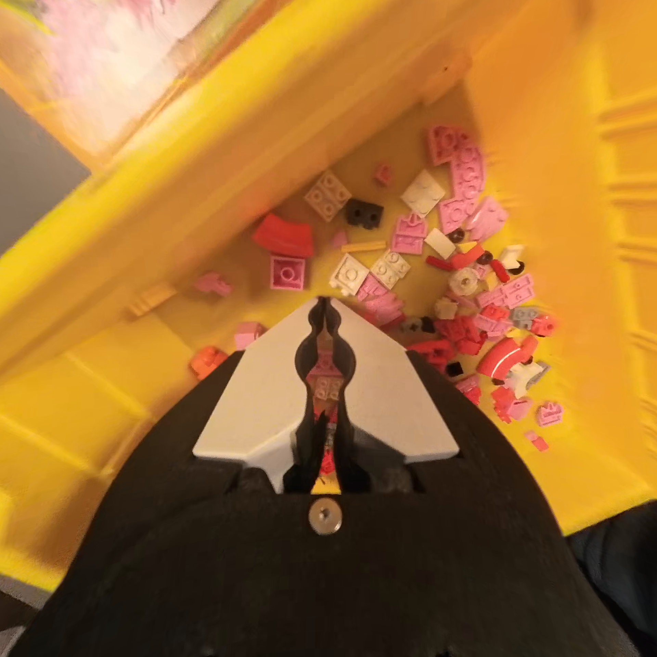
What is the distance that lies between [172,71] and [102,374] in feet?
0.338

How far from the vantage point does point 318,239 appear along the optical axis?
140 mm

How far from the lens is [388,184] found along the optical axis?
0.131 metres

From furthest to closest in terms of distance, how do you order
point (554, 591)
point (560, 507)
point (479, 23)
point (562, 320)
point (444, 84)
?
point (560, 507) → point (562, 320) → point (444, 84) → point (479, 23) → point (554, 591)

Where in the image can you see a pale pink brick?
(247, 334)

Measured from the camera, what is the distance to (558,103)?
0.305ft

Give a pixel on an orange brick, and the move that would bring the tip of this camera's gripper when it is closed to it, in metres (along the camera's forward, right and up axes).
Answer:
[208,361], offset (-0.006, -0.064, -0.032)

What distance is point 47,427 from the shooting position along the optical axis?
0.085 meters

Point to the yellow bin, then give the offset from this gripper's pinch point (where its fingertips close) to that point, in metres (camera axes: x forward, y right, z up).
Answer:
[178,199], offset (-0.104, -0.026, 0.007)

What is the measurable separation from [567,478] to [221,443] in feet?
0.846

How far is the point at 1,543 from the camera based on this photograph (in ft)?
0.219

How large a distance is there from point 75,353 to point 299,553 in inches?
4.32

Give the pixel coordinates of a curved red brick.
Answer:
(284, 234)

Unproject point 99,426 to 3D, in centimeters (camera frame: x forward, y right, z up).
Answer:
(9.7, -8.1, -3.5)

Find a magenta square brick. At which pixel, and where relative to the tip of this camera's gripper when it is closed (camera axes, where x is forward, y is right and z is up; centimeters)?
(288, 273), offset (-1.2, -2.1, 1.3)

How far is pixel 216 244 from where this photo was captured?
0.378 ft

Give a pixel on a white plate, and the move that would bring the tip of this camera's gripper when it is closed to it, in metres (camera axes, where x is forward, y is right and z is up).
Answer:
(348,275), offset (-0.006, 0.010, 0.013)

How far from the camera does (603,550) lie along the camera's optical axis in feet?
1.197

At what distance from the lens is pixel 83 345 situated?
4.20 inches

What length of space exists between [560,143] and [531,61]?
0.094ft

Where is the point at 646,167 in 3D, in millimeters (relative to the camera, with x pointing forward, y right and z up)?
(84, 97, 49)

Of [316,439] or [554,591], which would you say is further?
[316,439]

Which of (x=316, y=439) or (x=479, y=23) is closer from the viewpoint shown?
(x=479, y=23)
